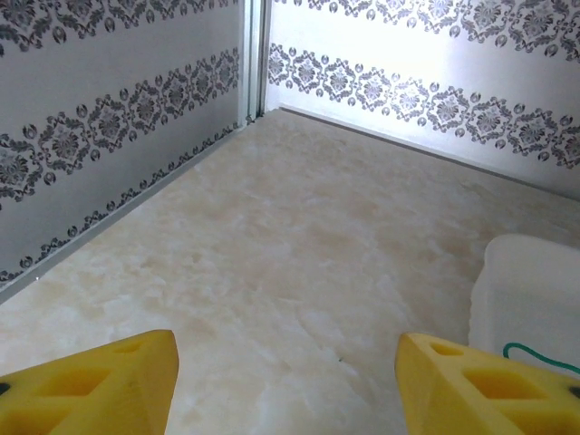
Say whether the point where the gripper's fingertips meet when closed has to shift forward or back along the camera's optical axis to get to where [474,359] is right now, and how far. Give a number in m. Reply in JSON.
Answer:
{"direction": "back", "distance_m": 0.019}

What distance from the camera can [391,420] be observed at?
0.264m

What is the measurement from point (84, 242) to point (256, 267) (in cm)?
19.2

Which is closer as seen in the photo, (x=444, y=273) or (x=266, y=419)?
(x=266, y=419)

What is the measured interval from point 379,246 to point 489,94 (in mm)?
296

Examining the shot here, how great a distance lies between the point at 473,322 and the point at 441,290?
2.89 inches

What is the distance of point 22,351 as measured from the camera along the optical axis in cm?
27.9

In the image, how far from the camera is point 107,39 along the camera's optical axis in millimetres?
381

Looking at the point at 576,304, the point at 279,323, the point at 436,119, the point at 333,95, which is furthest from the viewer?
the point at 333,95

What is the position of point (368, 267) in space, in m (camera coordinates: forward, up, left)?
(0.378, -0.050, -0.089)

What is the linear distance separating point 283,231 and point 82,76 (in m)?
0.270

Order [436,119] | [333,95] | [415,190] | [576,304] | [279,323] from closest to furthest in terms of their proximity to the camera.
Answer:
[279,323]
[576,304]
[415,190]
[436,119]
[333,95]

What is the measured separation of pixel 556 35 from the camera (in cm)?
43.8

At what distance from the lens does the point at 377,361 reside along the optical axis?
0.980 feet

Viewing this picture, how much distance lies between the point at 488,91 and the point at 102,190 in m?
0.544

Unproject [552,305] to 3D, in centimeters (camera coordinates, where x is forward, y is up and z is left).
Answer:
(35.2, -8.5, -26.8)

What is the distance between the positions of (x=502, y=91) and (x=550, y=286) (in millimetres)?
292

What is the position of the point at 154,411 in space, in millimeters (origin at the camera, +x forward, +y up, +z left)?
(80, -43, 29)

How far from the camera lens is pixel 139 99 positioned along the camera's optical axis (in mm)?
450

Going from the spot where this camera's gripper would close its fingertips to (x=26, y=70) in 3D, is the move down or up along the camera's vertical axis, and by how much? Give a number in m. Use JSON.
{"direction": "up", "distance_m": 0.172}

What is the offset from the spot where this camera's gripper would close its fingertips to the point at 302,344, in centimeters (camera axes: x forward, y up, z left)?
(21.1, -7.2, -1.5)

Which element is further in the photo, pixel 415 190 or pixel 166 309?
pixel 415 190

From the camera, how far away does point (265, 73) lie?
2.122ft

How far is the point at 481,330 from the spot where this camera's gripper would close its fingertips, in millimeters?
229

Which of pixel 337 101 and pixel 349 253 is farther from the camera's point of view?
pixel 337 101

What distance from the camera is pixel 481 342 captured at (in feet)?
0.837

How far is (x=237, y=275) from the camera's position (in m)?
0.356
